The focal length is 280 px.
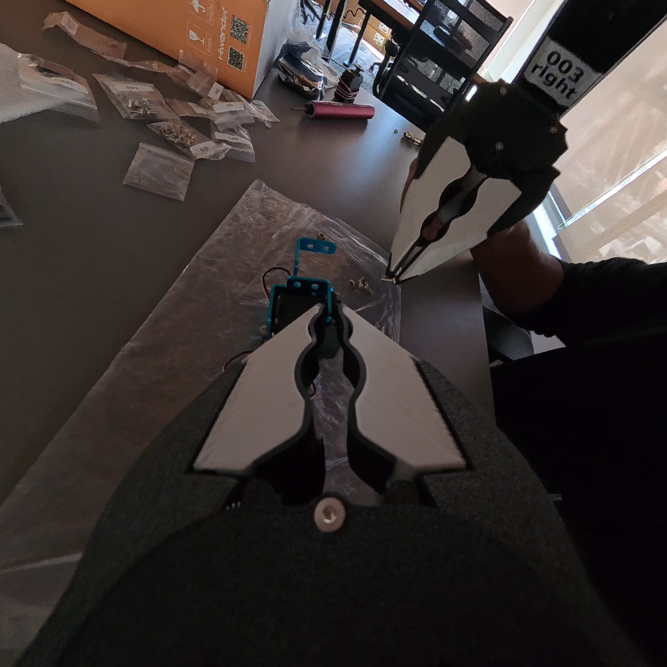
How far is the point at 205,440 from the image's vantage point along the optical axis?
2.72 inches

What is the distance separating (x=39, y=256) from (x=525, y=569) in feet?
0.790

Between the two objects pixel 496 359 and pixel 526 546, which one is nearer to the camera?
pixel 526 546

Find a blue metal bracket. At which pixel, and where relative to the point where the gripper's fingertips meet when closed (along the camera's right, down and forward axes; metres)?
(299, 287), offset (-0.019, -0.011, 0.004)

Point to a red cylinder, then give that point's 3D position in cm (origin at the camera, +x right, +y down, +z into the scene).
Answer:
(339,112), at (0.9, -33.1, 41.9)

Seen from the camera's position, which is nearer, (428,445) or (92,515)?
(428,445)

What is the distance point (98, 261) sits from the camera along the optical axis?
0.559 ft

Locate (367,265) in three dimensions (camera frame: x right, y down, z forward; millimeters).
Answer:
(34, -69, 284)

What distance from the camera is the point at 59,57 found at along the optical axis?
0.796 feet

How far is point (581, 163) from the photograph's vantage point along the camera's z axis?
2.302 m

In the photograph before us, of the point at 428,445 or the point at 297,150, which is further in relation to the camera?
the point at 297,150

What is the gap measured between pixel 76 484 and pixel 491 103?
317 mm

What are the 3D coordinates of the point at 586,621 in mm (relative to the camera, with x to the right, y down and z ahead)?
(39, 44, 43)

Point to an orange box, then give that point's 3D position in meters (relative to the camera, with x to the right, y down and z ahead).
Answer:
(202, 32), at (-0.139, -0.320, 0.297)

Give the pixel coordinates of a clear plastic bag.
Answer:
(202, 324)

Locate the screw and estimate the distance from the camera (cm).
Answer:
(386, 277), 18.9 cm

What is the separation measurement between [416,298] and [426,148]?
0.459 feet

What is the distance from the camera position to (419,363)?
9.4 centimetres

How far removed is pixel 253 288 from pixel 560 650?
208 millimetres

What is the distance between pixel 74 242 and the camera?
17.0cm

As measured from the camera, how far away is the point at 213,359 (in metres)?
0.171

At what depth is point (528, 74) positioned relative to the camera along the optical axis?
18.4cm
